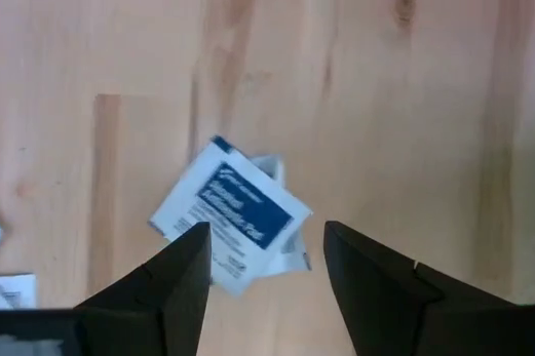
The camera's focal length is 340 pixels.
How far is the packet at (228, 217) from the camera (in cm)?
14.3
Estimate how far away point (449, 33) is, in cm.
13.2
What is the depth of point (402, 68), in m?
0.135
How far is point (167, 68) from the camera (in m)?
0.143
